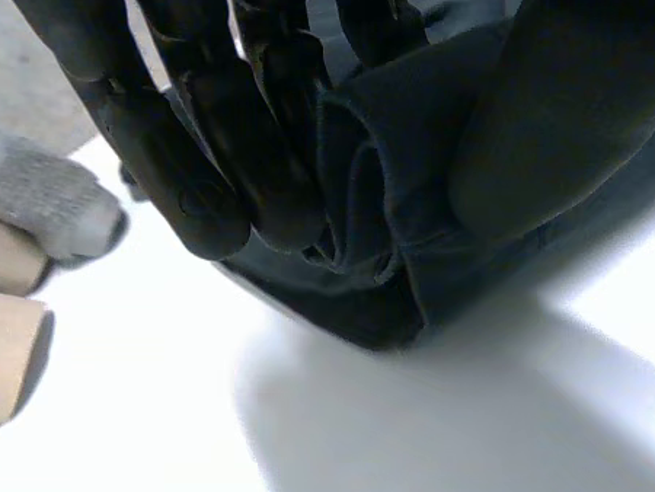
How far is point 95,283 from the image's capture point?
0.310 meters

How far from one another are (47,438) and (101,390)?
0.085 feet

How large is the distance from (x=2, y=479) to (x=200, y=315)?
0.095 meters

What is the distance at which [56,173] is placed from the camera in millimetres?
330

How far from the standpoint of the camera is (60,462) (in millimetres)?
214

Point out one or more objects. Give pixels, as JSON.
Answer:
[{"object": "dark cloth", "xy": [380, 195]}]

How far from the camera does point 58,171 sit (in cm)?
33.2

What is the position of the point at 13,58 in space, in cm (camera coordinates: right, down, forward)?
(-31.9, -19.0, 59.6)

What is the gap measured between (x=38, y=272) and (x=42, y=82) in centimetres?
34.9

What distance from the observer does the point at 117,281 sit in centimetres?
30.0

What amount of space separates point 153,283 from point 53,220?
83 mm

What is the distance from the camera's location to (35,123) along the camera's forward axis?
622mm

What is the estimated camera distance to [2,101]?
1.978 feet

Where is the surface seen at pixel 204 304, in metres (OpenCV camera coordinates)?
(-0.054, 0.026, 0.254)

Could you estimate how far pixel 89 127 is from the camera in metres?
0.643
